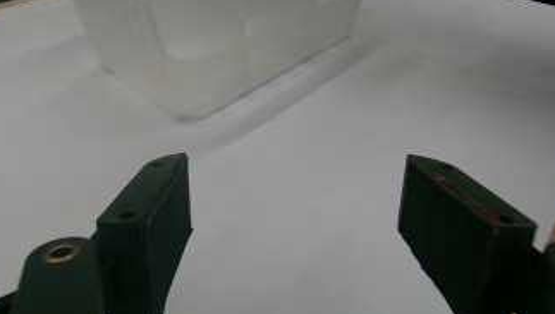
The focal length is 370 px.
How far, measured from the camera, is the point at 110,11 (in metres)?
0.227

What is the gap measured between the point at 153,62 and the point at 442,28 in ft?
1.040

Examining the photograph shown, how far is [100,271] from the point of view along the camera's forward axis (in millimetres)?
62

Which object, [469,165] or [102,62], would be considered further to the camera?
[102,62]

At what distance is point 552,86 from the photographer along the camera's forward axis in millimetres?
331

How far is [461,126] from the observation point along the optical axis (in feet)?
0.915

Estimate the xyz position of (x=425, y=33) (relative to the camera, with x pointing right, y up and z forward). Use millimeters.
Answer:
(152, 127, 391)

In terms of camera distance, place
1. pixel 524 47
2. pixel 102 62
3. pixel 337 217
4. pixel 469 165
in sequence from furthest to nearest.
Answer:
1. pixel 524 47
2. pixel 102 62
3. pixel 469 165
4. pixel 337 217

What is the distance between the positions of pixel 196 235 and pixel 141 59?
0.122 metres

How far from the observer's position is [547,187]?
0.783 feet

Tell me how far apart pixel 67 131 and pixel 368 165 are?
0.656 feet

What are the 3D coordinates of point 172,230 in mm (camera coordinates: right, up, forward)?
(-24, -17, 84)

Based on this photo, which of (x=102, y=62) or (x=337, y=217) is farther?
(x=102, y=62)

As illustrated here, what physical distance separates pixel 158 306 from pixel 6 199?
178 mm

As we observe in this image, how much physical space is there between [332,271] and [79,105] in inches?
8.26

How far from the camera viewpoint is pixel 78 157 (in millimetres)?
225

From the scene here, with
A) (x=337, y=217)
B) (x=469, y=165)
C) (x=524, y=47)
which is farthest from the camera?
(x=524, y=47)

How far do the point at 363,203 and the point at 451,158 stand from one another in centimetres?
7.8

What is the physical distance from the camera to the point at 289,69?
313 mm

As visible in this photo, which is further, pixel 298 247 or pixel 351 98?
pixel 351 98

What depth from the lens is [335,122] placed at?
10.61 inches

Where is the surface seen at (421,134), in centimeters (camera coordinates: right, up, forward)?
(10.1, 1.6, 26.8)

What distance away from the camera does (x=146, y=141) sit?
9.47 inches
